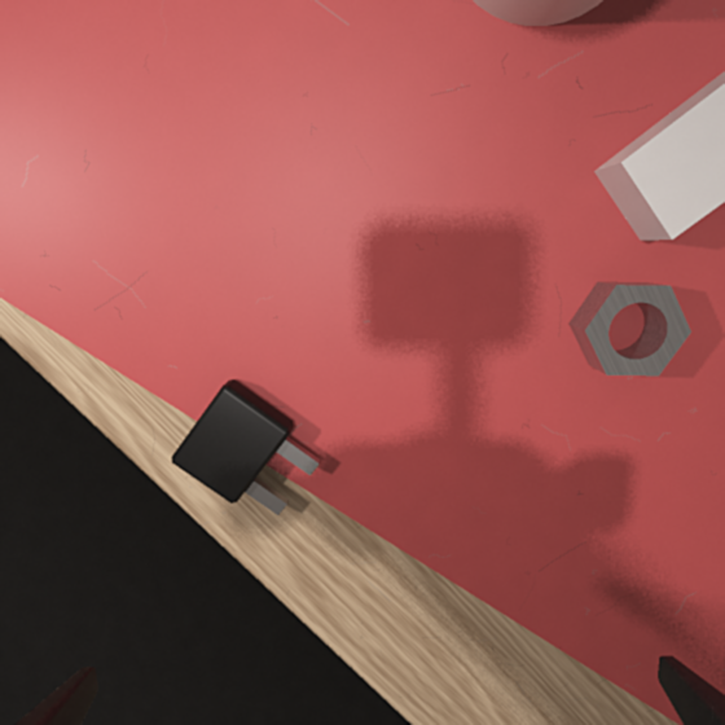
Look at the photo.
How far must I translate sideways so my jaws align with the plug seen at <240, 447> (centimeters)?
5.0 to the left
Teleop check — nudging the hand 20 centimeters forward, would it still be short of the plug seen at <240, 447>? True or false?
False.
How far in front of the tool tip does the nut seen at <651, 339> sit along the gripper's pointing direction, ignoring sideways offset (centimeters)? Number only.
10.7
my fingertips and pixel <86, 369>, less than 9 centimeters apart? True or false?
False.
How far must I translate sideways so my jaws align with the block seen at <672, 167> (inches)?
3.8 to the right
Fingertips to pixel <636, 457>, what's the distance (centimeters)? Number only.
15.9
